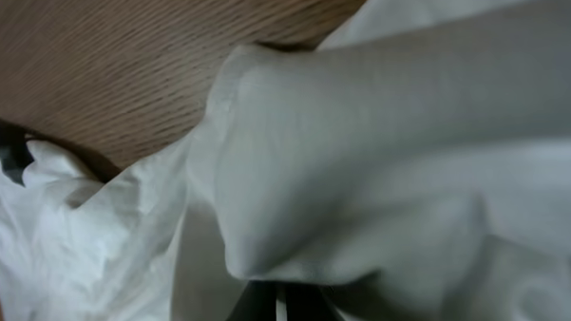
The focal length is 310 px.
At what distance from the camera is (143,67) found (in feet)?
0.44

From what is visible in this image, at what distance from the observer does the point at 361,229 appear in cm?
9.4

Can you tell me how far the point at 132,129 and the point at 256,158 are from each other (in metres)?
0.08

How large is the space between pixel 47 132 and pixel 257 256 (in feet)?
0.60

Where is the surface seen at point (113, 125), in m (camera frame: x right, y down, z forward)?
(-0.088, -0.018, 0.158)

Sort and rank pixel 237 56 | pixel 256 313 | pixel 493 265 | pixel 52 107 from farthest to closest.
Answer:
pixel 52 107, pixel 237 56, pixel 493 265, pixel 256 313

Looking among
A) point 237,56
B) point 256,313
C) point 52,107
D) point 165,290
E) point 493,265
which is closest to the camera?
point 256,313

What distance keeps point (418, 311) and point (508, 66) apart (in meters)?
0.07

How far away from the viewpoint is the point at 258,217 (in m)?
0.10

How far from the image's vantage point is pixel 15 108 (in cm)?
21.3

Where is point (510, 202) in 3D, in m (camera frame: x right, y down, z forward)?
(0.056, 0.011, 0.076)

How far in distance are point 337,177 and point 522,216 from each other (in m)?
0.05

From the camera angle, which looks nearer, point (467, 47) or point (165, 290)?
point (467, 47)

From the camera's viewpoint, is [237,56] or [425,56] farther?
[237,56]

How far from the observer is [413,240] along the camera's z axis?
89mm

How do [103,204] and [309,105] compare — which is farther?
[103,204]

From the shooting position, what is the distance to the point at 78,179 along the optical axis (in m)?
0.16

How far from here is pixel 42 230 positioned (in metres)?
0.18

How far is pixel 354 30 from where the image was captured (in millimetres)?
86

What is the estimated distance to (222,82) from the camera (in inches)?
4.36

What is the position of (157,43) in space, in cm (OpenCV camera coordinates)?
(-5.3, -4.9, 12.7)

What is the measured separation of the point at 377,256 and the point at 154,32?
0.396 ft

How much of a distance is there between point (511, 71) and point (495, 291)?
0.06 metres
